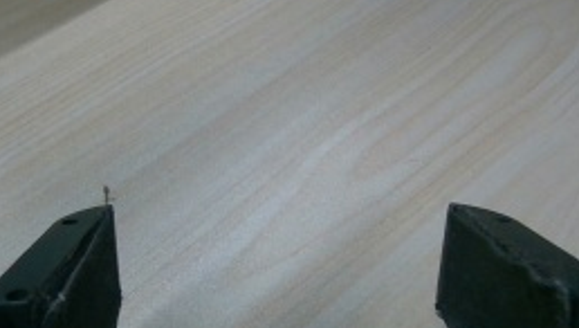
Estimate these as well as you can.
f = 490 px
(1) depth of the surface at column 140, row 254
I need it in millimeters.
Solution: Around 128 mm
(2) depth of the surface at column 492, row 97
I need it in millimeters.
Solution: Around 176 mm
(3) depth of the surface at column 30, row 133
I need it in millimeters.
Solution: Around 144 mm
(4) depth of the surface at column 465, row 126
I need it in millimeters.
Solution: Around 168 mm
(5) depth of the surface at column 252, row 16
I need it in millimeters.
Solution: Around 183 mm
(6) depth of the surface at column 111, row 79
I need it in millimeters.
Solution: Around 159 mm
